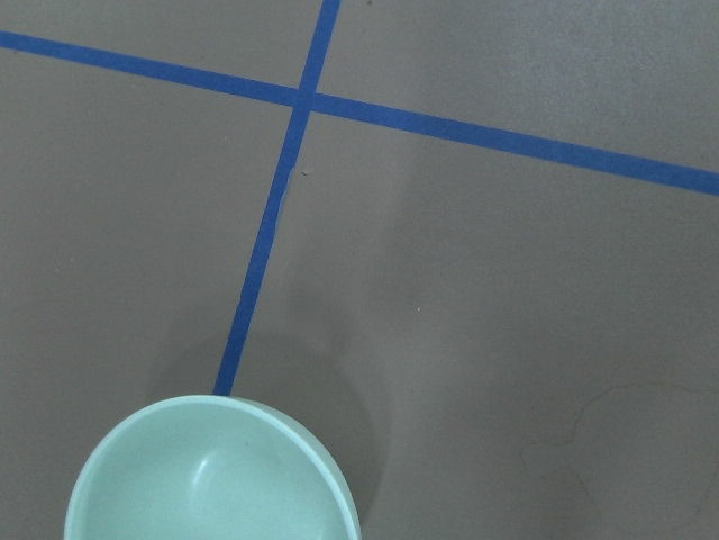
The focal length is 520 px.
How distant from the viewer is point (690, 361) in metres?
0.232

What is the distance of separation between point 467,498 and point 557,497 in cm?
4.1

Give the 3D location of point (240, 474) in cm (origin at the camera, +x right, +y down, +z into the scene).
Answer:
(-6.1, 10.6, 26.6)

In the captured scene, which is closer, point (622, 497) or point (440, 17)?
point (622, 497)

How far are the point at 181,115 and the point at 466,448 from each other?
0.234 metres

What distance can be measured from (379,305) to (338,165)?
0.248 feet

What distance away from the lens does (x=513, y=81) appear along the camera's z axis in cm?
25.5

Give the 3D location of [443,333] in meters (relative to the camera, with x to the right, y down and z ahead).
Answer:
(0.041, 0.032, 0.255)

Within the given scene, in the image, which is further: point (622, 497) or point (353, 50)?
point (353, 50)

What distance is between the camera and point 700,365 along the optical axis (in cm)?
23.1

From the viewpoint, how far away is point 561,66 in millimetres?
250

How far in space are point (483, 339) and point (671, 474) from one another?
100 mm

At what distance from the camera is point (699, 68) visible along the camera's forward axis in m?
0.237

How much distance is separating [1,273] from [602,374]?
0.339 meters

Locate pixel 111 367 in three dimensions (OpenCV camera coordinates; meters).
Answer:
(-0.140, 0.056, 0.293)

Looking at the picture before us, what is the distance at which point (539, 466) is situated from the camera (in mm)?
243

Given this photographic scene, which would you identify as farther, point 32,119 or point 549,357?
point 32,119

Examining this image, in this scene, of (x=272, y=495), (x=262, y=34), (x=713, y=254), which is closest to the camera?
(x=713, y=254)

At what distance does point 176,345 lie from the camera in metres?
0.285

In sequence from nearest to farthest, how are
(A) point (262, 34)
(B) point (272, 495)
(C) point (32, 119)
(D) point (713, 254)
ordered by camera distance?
(D) point (713, 254) < (B) point (272, 495) < (A) point (262, 34) < (C) point (32, 119)

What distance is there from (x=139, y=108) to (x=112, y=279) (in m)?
0.099

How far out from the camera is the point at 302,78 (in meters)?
0.278

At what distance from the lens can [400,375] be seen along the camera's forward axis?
10.18 inches
